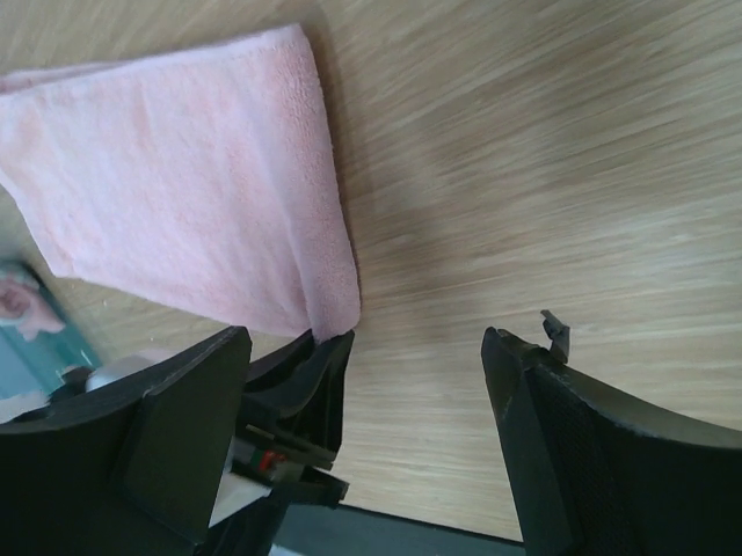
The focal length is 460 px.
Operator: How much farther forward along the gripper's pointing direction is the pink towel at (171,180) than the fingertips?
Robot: Approximately 16.5 centimetres.
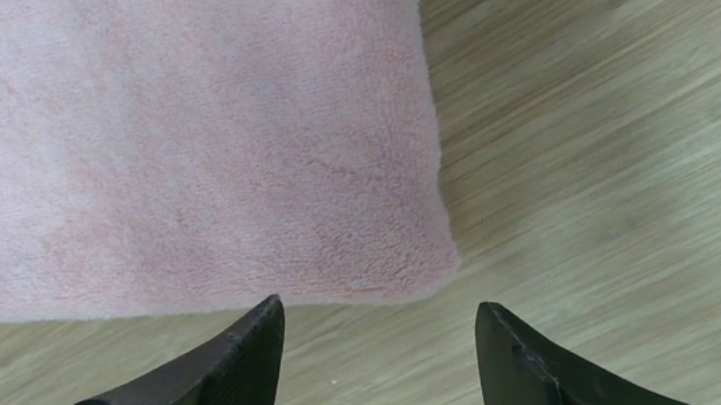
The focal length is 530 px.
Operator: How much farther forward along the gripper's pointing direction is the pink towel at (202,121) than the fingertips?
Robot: Approximately 5.8 centimetres.
